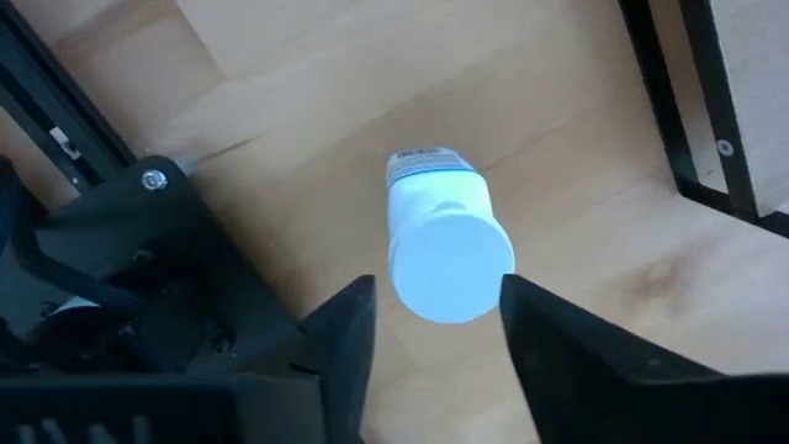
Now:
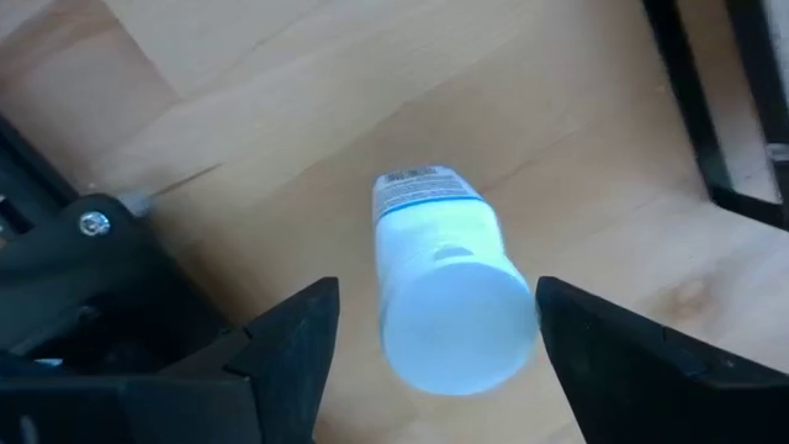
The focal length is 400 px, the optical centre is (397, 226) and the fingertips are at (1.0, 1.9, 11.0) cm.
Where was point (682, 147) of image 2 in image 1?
[656, 142]
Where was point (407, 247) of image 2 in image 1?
[414, 205]
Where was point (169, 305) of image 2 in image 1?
[210, 253]
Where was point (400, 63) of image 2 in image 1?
[411, 60]
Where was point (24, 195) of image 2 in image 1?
[96, 153]
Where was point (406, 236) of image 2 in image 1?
[413, 196]
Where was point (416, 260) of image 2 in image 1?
[417, 216]
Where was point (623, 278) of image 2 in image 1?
[600, 256]
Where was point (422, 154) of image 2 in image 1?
[427, 139]
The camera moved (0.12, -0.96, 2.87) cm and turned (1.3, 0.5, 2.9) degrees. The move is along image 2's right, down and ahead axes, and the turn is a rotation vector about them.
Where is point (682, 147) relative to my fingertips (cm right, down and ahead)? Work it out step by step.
In image 1: (656, 142)
Lens distortion: small
Corrected for the turn = (656, 142) rotated by (-1.3, -0.5, -2.9) degrees = (646, 139)
Disparity in x = 646 − 682 = -36 px
Pixels from centre = 646 − 397 = 249 px
Depth = (focal length × move right − pixels from centre × move ahead) / disparity = (400 × 0.12 − 249 × 2.87) / (-36) = (48 − 714.63) / (-36) = -666.63 / (-36) = 18.5 cm
Right of the camera = (x − centre x) × depth / focal length = (682 − 397) × 18.5 / 400 = 13.2 cm
Down from the camera = (y − centre y) × depth / focal length = (147 − 226) × 18.5 / 400 = -3.7 cm
Offset = (right, down, depth) − fingertips = (13.2, -3.7, 18.5) − (1.0, 1.9, 11.0) = (12.2, -5.6, 7.5) cm
Is that point where the fingertips would close? no
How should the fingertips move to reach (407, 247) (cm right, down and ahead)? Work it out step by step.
In image 1: (414, 205)
Lens distortion: small
Corrected for the turn = (414, 205) rotated by (-1.3, -0.5, -2.9) degrees = (410, 213)
Disparity in y = 213 − 247 = -34 px
Pixels from centre = 213 − 226 = -13 px
Depth = (focal length × move down − pixels from centre × move ahead) / disparity = (400 × (-0.96) − (-13) × 2.87) / (-34) = (-384 − (-37.31)) / (-34) = -346.69 / (-34) = 10.2 cm
Right of the camera = (x − centre x) × depth / focal length = (407 − 397) × 10.2 / 400 = 0.3 cm
Down from the camera = (y − centre y) × depth / focal length = (247 − 226) × 10.2 / 400 = 0.5 cm
Offset = (right, down, depth) − fingertips = (0.3, 0.5, 10.2) − (1.0, 1.9, 11.0) = (-0.7, -1.4, -0.8) cm
Is that point where the fingertips would close? maybe
